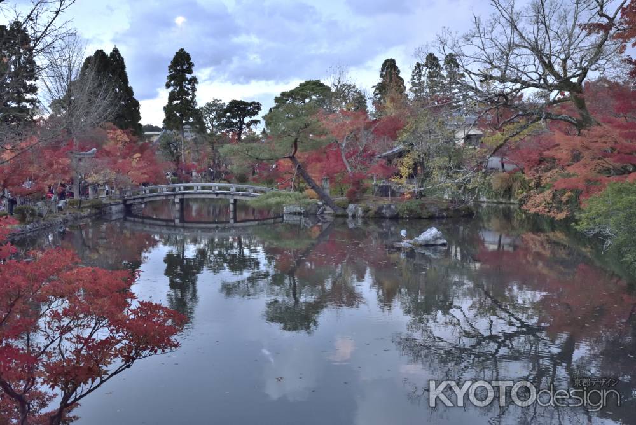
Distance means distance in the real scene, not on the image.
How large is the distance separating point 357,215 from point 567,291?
17.5m

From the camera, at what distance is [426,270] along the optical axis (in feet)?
48.1

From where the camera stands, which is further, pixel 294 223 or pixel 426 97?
pixel 294 223

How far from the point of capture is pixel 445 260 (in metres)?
16.2

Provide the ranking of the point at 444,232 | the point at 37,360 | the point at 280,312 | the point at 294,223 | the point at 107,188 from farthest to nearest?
the point at 107,188
the point at 294,223
the point at 444,232
the point at 280,312
the point at 37,360

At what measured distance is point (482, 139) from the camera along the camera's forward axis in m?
19.5

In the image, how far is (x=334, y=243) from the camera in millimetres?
19703

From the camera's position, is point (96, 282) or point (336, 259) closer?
point (96, 282)

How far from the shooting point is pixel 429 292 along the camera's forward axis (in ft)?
40.0

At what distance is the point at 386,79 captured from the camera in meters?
44.9

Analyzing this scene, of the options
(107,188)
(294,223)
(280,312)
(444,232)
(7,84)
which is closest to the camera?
(7,84)

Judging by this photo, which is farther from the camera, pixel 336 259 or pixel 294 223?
pixel 294 223

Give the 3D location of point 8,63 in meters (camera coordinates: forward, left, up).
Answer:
(6.88, 4.60, 2.21)

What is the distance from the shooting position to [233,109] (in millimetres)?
47125

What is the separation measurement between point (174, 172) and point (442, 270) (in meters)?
38.7

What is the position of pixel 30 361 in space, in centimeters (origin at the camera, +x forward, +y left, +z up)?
(466, 289, -150)

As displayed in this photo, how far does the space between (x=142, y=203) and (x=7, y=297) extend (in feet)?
106

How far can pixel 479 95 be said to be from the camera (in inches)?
372

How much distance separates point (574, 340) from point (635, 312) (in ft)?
9.02

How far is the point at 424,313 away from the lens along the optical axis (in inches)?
408

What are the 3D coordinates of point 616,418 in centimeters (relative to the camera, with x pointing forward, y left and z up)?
(606, -391, -270)

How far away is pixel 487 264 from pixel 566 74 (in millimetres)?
7470

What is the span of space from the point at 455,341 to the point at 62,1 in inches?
330
